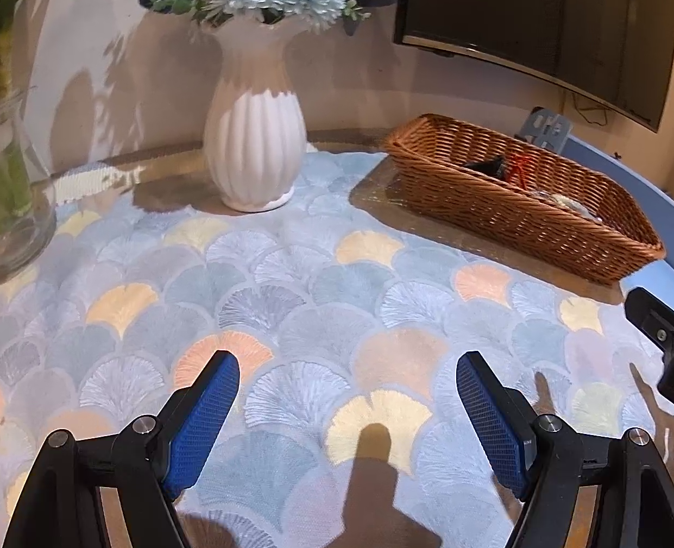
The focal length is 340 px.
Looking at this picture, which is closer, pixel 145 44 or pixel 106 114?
pixel 145 44

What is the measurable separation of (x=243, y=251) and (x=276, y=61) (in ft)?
0.505

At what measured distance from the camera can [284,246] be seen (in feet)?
0.864

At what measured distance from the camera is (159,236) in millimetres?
262

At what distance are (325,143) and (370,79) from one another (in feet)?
0.367

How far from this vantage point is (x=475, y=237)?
0.292m

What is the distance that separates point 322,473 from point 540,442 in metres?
0.106

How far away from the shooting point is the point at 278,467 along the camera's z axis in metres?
0.138

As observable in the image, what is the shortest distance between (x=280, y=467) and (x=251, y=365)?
0.203 feet

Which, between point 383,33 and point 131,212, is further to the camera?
point 383,33

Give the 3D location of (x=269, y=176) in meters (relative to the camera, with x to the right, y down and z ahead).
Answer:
(-0.058, -0.082, 0.271)

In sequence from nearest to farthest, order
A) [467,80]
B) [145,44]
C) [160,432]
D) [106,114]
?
[160,432], [145,44], [106,114], [467,80]

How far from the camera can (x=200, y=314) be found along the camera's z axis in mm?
205

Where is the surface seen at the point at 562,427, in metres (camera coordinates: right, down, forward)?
(0.058, 0.040, 0.065)

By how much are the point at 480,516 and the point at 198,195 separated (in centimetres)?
34.7

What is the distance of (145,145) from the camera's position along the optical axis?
32.9 cm

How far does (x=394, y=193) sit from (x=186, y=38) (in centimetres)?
29.1

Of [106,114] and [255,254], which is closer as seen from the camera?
[255,254]

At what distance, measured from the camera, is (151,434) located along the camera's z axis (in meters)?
0.069

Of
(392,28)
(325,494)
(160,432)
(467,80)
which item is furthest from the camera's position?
(467,80)

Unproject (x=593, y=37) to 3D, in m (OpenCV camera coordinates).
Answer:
(0.409, -0.380, 0.314)

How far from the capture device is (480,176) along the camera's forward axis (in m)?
0.243

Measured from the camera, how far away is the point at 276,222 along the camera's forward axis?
288 mm
